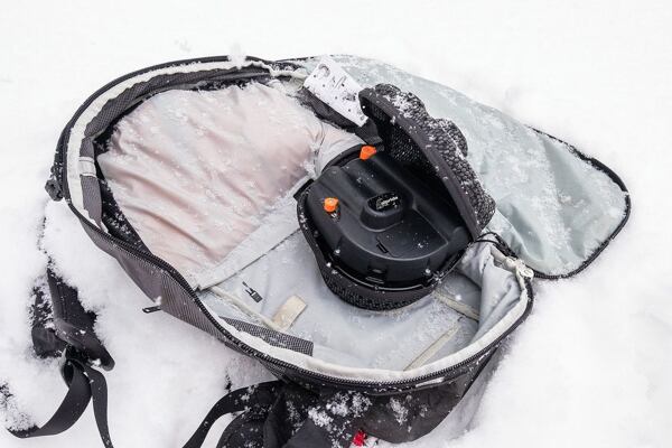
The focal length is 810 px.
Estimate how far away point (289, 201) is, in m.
0.811
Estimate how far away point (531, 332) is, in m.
0.746
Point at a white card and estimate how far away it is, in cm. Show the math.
Position in the image: (336, 90)
Opposite edges: (317, 64), (364, 122)
Span in pixels = sqrt((364 - 317)^2 + (122 - 64)^2) = 75 px
True span: about 8.0 cm
Depth = focal length * true span / span in pixels = 810 * 8.0 / 75 = 86.4 cm
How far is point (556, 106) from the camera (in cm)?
98.9
